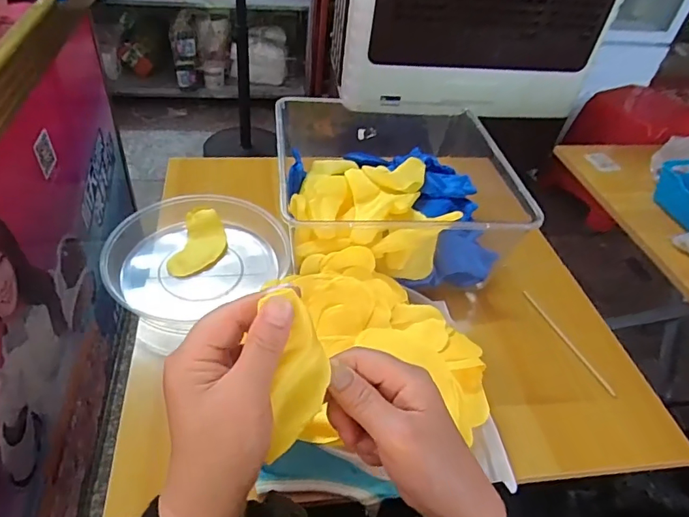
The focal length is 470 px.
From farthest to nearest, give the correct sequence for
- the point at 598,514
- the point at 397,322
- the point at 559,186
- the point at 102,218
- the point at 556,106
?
the point at 559,186 → the point at 556,106 → the point at 102,218 → the point at 598,514 → the point at 397,322

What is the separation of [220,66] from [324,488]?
158.6 centimetres

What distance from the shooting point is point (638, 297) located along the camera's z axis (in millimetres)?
1456

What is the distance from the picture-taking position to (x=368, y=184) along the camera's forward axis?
0.600m

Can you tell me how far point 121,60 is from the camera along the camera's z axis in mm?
1688

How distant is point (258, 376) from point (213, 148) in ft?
4.591

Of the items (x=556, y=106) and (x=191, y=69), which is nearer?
(x=556, y=106)

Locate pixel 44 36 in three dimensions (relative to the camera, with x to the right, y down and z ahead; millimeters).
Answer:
(-418, -309, 633)

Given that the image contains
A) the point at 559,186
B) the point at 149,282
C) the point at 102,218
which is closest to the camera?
the point at 149,282

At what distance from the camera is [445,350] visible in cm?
49.2

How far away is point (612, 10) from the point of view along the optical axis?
3.850 feet

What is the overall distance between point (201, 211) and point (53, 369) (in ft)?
1.078

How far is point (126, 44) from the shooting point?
1.638 m

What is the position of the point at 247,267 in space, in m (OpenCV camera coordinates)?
(-0.133, 0.013, 0.641)

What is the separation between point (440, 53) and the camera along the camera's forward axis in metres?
1.244

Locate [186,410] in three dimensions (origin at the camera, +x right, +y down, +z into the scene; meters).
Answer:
(-0.088, 0.085, 0.259)

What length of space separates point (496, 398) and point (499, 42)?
0.983m

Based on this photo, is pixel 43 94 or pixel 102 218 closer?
pixel 43 94

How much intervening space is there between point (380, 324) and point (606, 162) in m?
0.634

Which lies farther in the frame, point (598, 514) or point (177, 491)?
point (598, 514)

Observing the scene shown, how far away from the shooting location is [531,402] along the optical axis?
1.781 feet

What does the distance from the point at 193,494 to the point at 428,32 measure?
4.044ft

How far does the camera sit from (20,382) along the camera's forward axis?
1.912ft
